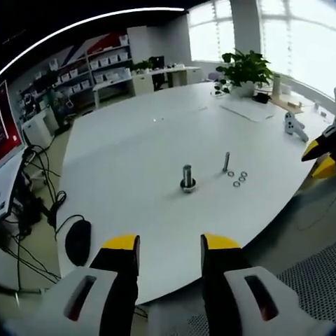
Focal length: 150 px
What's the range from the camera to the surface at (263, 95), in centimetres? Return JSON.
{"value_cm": 76}

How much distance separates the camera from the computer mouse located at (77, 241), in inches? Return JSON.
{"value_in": 10}

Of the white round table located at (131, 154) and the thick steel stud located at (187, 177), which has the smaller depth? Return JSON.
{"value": "thick steel stud"}

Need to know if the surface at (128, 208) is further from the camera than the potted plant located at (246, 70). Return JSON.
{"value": false}

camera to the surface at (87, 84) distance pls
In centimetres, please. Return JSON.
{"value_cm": 360}

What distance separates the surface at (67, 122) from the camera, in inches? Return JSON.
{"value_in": 119}

